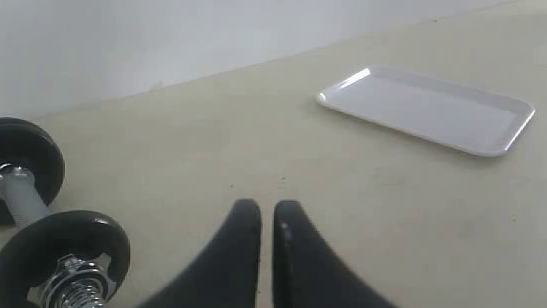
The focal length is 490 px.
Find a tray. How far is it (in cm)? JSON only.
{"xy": [428, 108], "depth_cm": 61.1}
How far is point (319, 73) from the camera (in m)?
0.714
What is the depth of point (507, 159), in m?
0.505
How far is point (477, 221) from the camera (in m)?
0.413
